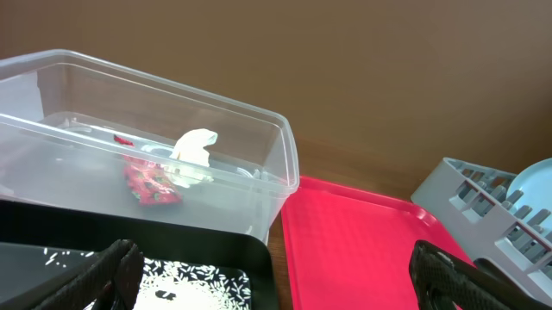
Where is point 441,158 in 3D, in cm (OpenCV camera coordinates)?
(42.7, 0.8, 72.5)

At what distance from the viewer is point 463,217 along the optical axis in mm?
455

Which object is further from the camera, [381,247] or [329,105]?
[329,105]

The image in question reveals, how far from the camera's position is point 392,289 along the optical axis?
0.332m

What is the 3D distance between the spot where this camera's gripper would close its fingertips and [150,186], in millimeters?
195

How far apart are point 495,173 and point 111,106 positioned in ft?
2.350

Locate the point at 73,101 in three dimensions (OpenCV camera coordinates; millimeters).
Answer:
(-282, -76, 384)

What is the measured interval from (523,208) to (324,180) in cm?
39.8

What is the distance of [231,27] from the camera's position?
52.6cm

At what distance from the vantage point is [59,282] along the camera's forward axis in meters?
0.064

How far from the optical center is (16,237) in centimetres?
23.4

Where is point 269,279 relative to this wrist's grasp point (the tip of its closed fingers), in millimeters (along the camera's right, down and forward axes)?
(-6, 76, 153)

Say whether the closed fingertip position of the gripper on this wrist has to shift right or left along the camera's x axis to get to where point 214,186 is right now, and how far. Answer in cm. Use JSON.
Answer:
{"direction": "left", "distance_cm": 5.6}

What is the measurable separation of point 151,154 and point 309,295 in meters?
0.208

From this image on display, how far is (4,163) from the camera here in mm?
238

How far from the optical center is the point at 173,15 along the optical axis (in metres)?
0.507

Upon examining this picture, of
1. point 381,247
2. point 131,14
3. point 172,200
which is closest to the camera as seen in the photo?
point 172,200

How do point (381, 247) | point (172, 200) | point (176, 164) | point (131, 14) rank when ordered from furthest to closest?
point (131, 14) → point (381, 247) → point (172, 200) → point (176, 164)

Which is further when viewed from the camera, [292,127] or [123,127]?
[292,127]

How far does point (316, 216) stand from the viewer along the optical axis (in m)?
0.406

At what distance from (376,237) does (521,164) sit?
63.7 cm

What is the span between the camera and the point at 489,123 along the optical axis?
68.4 centimetres

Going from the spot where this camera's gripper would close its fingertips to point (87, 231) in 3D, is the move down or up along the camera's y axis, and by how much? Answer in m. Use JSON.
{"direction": "down", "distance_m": 0.032}

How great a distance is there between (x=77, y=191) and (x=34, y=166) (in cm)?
3.9

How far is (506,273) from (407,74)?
405 mm

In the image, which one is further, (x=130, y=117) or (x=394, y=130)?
(x=394, y=130)

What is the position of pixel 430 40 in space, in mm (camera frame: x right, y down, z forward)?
(315, -237, 571)
